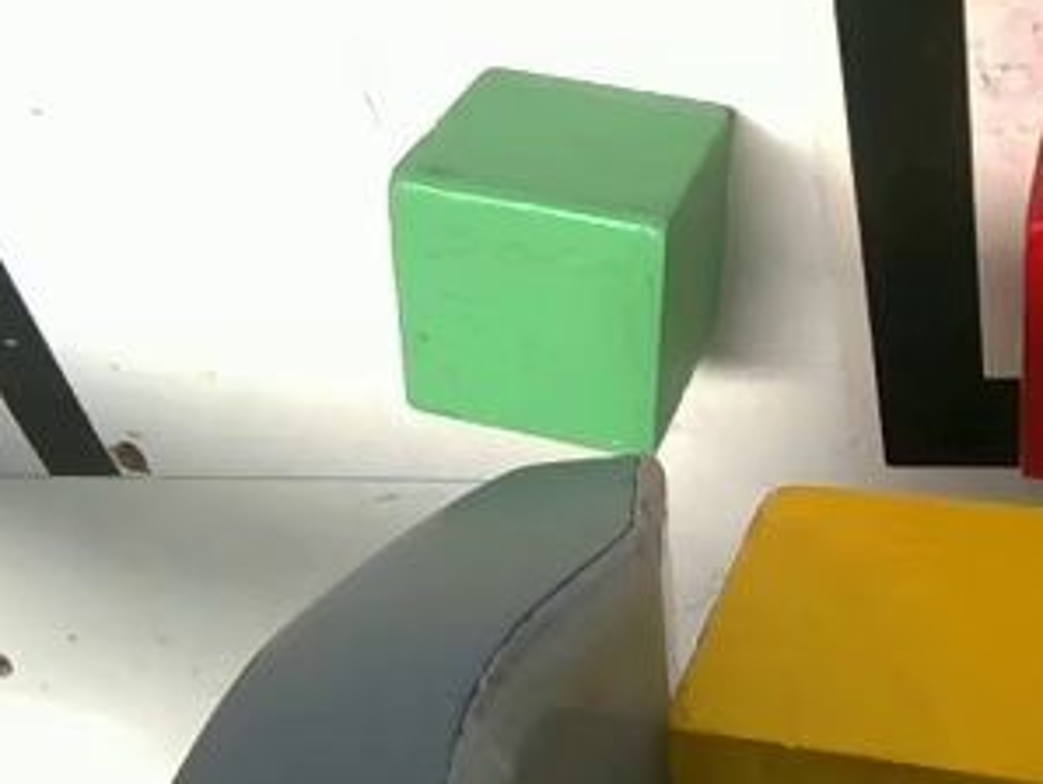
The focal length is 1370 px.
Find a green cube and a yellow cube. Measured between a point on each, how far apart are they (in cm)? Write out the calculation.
Green cube: at (554, 211), depth ~ 18.3 cm
Yellow cube: at (904, 719), depth ~ 10.8 cm
Difference across the image ~ 7.0 cm
Depth difference = 18.3 - 10.8 = 7.5 cm
Straight-line distance = sqrt(difference across the image**2 + depth difference**2) = sqrt(7.0**2 + 7.5**2) = 10.3 cm
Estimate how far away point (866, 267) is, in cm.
22.1
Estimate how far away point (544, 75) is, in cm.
21.2
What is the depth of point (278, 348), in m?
0.265
